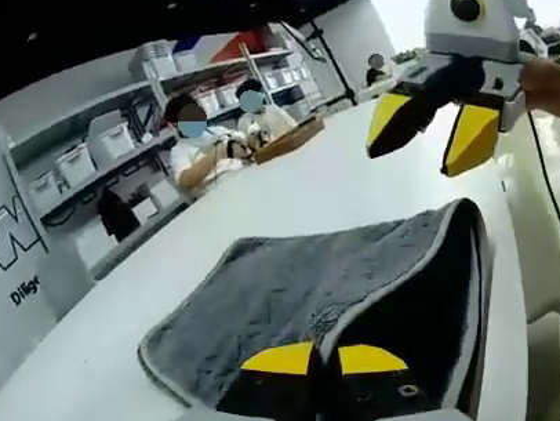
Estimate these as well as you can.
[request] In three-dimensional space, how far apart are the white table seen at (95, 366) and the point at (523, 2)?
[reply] Approximately 70.4 centimetres.
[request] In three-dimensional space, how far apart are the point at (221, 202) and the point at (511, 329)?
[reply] Approximately 95.4 centimetres.
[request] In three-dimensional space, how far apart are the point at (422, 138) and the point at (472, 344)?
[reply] Approximately 51.8 centimetres.
